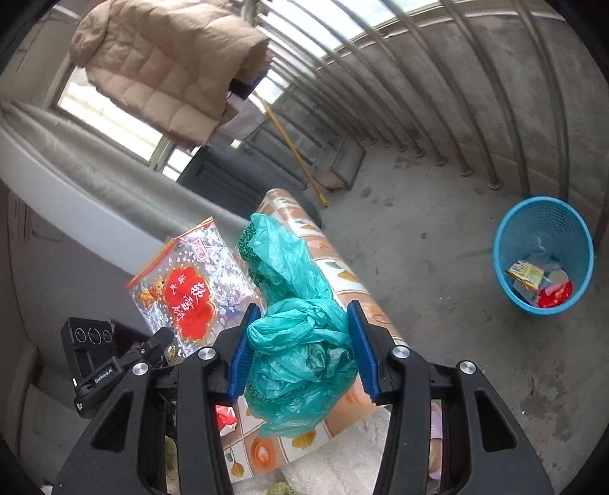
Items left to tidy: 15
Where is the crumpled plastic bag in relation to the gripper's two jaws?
The crumpled plastic bag is between the gripper's two jaws.
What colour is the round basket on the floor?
Light blue
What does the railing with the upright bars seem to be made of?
The railing seems to be made of metal.
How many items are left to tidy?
15 items
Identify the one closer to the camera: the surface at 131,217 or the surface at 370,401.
the surface at 370,401
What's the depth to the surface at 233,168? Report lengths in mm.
1015 millimeters
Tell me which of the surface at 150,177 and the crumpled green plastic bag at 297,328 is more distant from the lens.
the surface at 150,177
